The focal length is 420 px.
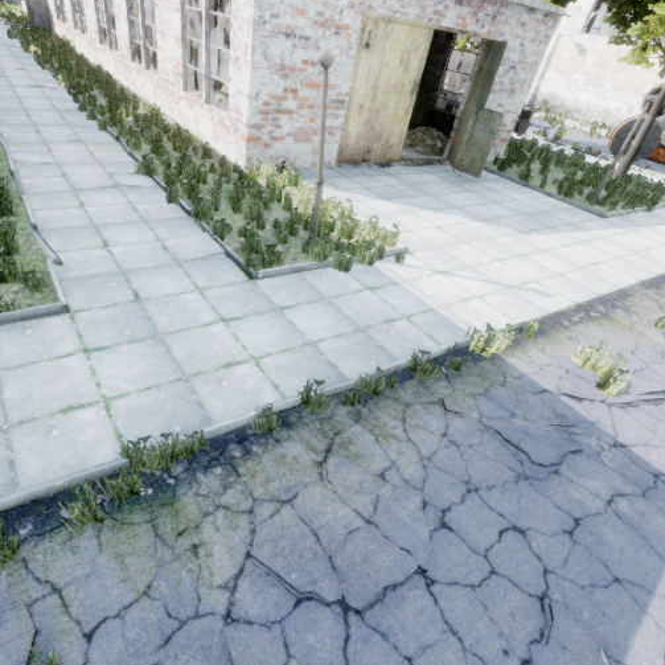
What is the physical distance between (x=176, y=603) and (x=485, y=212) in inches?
518

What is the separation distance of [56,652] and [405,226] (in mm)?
10637

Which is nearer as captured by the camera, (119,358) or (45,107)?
(119,358)

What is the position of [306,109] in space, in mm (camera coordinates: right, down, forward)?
(-858, -6570, 13137)

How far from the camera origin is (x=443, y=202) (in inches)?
534

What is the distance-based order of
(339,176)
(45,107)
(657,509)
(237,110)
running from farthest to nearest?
(45,107), (339,176), (237,110), (657,509)

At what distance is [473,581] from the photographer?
3.92 m

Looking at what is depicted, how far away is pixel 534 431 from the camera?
19.1 ft

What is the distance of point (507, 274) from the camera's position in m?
9.96

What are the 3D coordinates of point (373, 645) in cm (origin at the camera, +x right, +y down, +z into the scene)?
(33, 255, 328)

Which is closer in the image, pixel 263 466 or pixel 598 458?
pixel 263 466

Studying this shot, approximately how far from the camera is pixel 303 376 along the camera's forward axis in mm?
5825

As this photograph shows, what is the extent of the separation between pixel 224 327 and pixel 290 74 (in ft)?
30.1

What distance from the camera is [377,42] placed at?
13.4 meters

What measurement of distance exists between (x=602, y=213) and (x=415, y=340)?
1166 centimetres

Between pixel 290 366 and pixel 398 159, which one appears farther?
pixel 398 159

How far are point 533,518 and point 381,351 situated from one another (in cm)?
301

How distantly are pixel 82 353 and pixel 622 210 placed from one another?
1726cm

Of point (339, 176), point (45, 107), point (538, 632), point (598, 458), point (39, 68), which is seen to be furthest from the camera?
point (39, 68)

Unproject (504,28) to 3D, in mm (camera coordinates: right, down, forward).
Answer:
(5801, -10364, 16076)

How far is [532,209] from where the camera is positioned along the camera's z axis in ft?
47.8

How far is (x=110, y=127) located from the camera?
46.3 feet

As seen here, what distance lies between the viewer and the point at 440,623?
354cm
